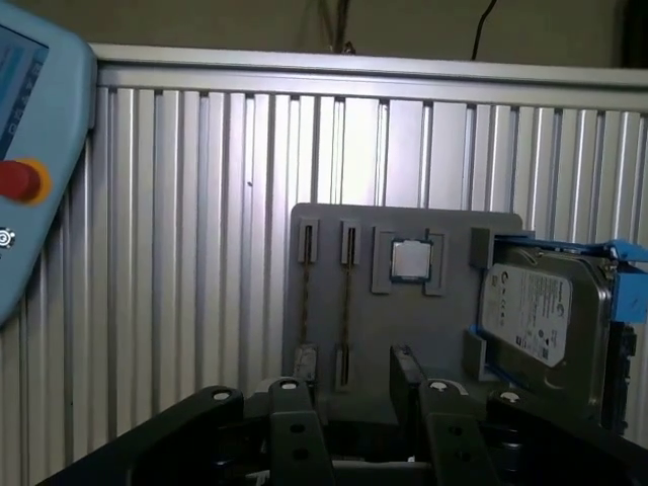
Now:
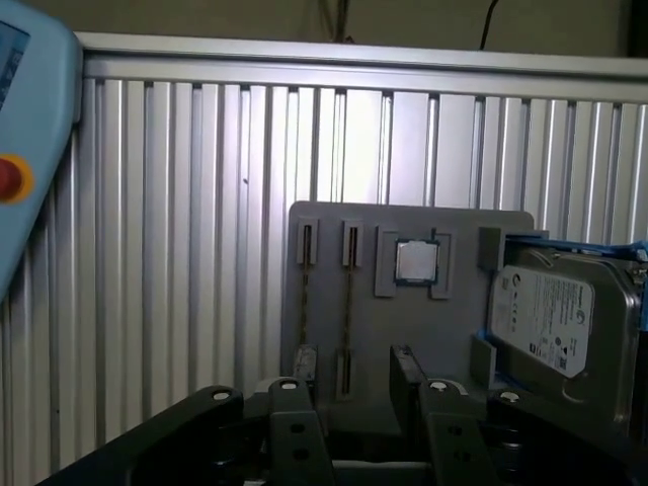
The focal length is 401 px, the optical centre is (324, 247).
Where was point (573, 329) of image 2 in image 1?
[554, 322]
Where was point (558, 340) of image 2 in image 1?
[541, 332]
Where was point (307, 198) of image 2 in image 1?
[308, 200]
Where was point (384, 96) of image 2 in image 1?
[380, 104]
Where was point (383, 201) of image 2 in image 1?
[379, 203]
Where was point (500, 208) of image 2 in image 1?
[491, 209]
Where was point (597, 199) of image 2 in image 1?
[583, 202]
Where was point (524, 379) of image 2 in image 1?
[511, 369]
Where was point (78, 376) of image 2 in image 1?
[90, 368]
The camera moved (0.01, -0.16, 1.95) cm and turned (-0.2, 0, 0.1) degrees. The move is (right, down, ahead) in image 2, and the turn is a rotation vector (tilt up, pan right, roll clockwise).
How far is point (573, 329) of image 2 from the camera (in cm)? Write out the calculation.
Match in image 1: (554, 322)
Lens distortion: small
Without the rotation = (554, 322) rotated by (0.2, 0, -0.1) degrees = (554, 320)
Disparity in x = 554 - 573 = -19 px
Pixels from centre = 554 - 324 = 230 px
Depth = (focal length * move right - pixels from centre * move ahead) / disparity = (401 * 0.01 - 230 * 1.95) / (-19) = (4.01 - 448.5) / (-19) = -444.49 / (-19) = 23.4 cm
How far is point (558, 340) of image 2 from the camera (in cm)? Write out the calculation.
Match in image 1: (541, 332)
Lens distortion: small
Without the rotation = (541, 332) rotated by (0.2, 0, -0.1) degrees = (541, 330)
Disparity in x = 541 - 558 = -17 px
Pixels from centre = 541 - 324 = 217 px
Depth = (focal length * move right - pixels from centre * move ahead) / disparity = (401 * 0.01 - 217 * 1.95) / (-17) = (4.01 - 423.15) / (-17) = -419.14 / (-17) = 24.7 cm
